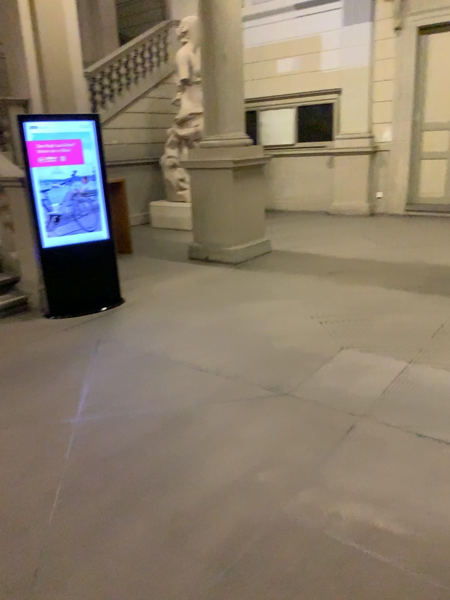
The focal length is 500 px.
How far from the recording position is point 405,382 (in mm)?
3139

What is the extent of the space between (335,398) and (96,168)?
127 inches

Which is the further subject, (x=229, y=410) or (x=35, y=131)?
(x=35, y=131)

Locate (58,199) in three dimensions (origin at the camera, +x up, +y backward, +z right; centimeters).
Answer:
(88, -464, -154)

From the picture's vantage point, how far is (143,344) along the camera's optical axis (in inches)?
157

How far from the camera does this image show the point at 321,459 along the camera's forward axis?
7.98ft

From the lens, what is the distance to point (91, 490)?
7.52ft

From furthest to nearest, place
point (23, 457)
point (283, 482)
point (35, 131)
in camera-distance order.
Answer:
1. point (35, 131)
2. point (23, 457)
3. point (283, 482)

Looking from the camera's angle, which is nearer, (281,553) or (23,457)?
(281,553)

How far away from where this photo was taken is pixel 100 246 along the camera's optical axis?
491cm

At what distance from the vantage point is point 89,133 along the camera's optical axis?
473 centimetres

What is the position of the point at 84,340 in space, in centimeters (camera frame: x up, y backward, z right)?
(-39, -414, -116)

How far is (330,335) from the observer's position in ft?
13.1

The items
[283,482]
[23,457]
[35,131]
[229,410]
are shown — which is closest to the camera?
[283,482]

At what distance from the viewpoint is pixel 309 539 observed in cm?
194

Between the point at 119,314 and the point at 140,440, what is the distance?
7.37ft

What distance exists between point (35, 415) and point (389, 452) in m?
2.01

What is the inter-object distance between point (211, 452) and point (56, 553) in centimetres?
86

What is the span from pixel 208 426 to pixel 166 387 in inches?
22.7

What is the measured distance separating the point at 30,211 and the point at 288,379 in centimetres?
299

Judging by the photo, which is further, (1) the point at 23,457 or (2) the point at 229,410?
(2) the point at 229,410

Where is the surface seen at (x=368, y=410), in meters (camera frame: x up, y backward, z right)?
(-0.67, -2.85, 0.83)

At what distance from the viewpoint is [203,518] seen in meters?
2.08
